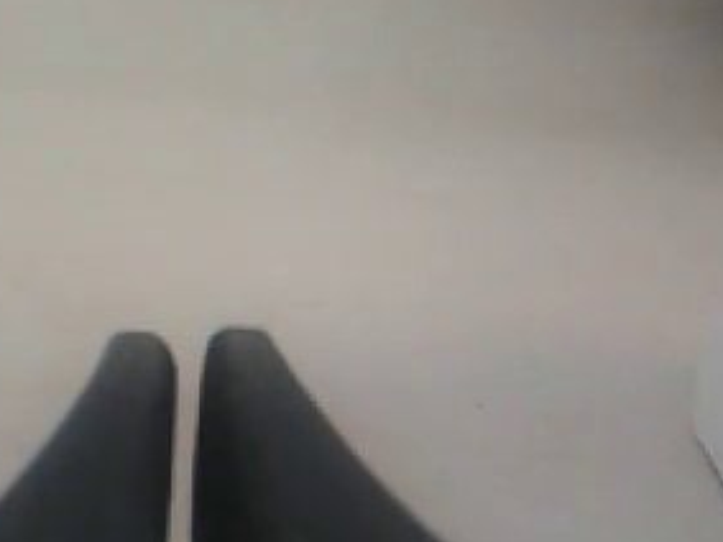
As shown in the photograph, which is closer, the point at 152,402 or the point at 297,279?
the point at 152,402

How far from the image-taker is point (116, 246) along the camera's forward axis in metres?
0.438

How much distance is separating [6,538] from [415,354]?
349 mm

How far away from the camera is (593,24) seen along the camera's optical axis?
2.110 ft

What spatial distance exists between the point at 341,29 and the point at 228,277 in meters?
0.200

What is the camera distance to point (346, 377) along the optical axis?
41.0 centimetres

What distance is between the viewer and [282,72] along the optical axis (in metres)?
0.552

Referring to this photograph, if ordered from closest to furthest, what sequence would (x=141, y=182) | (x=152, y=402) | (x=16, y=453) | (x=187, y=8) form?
(x=152, y=402) → (x=16, y=453) → (x=141, y=182) → (x=187, y=8)

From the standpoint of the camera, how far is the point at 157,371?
0.343 feet

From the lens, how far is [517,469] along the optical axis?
1.291 feet

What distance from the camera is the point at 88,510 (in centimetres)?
8.2

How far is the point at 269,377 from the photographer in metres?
0.105

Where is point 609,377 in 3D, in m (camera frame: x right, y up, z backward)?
(0.080, -0.034, -0.434)

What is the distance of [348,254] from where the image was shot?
45.8cm

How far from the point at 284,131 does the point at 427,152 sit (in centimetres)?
5.9

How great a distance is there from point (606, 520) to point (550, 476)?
0.064ft

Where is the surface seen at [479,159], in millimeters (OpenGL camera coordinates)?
(48, 46, -524)

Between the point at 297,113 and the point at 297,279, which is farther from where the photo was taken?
the point at 297,113

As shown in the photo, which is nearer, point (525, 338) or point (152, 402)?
point (152, 402)

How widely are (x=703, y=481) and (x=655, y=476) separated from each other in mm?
14

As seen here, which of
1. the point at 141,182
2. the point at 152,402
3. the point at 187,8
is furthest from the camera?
the point at 187,8

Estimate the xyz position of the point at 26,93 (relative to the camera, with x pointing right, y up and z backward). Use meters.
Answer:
(-0.138, 0.073, -0.505)
